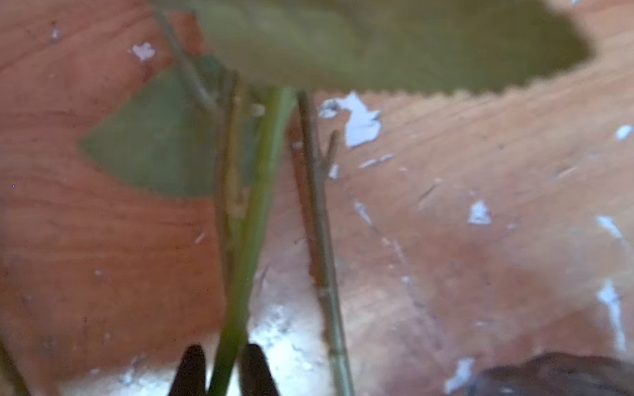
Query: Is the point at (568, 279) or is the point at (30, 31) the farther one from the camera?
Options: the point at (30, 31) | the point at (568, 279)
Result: the point at (568, 279)
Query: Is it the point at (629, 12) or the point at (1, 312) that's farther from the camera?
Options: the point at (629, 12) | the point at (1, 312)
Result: the point at (629, 12)
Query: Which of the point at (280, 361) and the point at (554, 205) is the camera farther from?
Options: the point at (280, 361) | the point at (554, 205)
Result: the point at (554, 205)
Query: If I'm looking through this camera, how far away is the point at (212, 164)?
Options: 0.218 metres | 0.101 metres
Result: 0.101 metres
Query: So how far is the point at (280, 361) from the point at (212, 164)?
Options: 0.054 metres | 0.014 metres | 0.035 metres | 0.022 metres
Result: 0.054 metres
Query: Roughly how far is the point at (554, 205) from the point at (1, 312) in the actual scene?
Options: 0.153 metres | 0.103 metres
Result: 0.153 metres
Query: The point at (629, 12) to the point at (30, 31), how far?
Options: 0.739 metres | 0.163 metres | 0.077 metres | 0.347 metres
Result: 0.163 metres
